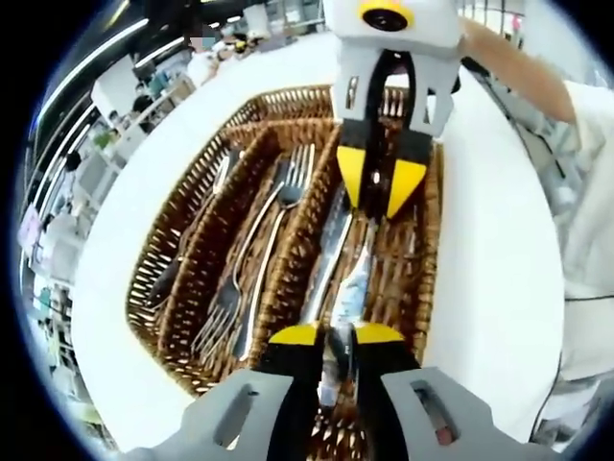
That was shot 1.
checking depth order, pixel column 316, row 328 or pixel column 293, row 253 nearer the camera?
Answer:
Pixel column 316, row 328.
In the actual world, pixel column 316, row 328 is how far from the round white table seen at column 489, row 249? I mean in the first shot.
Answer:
Approximately 6.4 inches.
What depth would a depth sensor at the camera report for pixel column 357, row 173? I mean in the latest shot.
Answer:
Approximately 5.6 inches.
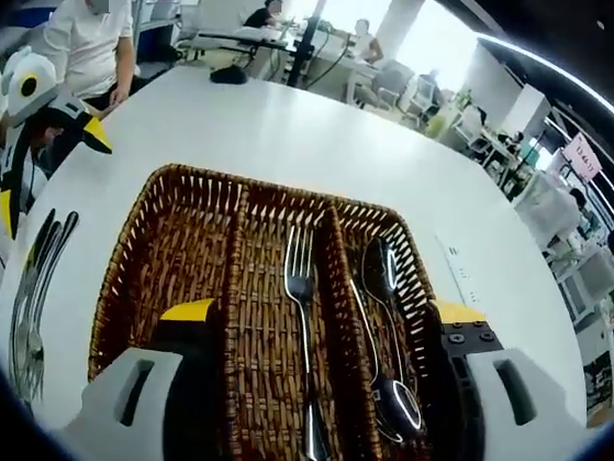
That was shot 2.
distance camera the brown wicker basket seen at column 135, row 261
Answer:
Approximately 5.8 inches.
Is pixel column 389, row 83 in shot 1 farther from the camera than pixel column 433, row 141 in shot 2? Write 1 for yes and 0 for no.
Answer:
0
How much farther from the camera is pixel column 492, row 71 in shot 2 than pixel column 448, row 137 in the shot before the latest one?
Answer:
102.8 inches.
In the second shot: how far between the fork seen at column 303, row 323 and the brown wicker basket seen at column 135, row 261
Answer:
Approximately 5.7 inches.
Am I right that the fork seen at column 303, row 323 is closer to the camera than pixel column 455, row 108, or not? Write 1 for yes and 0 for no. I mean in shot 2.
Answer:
1
